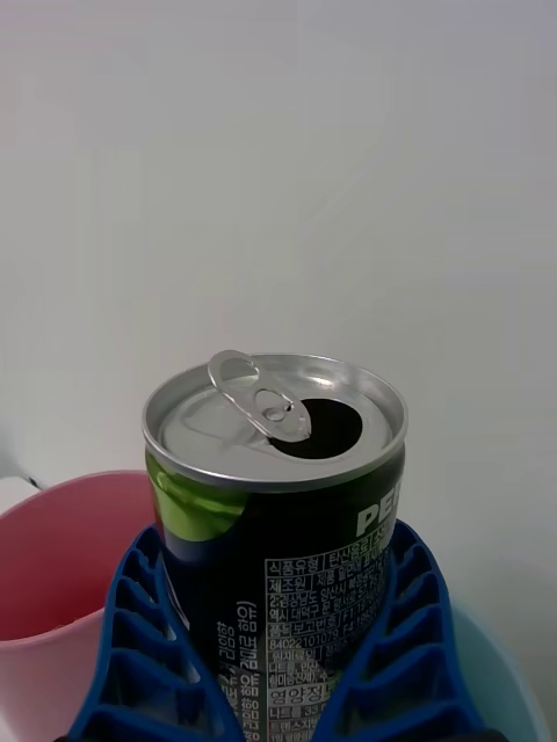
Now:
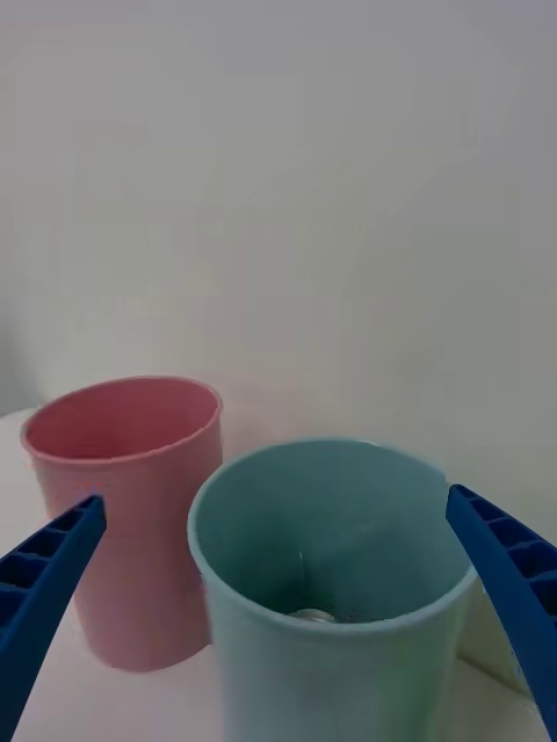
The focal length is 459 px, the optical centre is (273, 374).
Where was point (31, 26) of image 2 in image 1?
out of view
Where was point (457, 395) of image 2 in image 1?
[475, 485]
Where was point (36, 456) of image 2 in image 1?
out of view
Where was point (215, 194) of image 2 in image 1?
[152, 251]
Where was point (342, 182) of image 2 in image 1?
[299, 232]
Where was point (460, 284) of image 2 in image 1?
[464, 353]
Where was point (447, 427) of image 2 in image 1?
[466, 520]
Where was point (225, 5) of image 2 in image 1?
[127, 25]
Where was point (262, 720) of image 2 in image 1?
out of view
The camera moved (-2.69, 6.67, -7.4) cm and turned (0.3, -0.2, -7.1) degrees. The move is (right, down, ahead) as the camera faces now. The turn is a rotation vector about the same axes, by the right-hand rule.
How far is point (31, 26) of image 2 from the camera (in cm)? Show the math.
Match in image 1: out of view, so can't triangulate
Estimated depth ≈ 55.0 cm
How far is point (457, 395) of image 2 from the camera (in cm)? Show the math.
Match in image 1: (475, 485)
Lens distortion: small
With the camera's turn undone = (475, 485) rotated by (-0.3, 0.2, 7.1) degrees = (462, 512)
Shift in y = 512 - 395 = 117 px
Pixels from centre = 512 - 374 = 138 px
Depth = (focal length × move down - pixels from centre × move ahead) / shift = (459 × 6.67 - 138 × (-7.4)) / 117 = (3061.53 - (-1021.2)) / 117 = 4082.73 / 117 = 34.9 cm
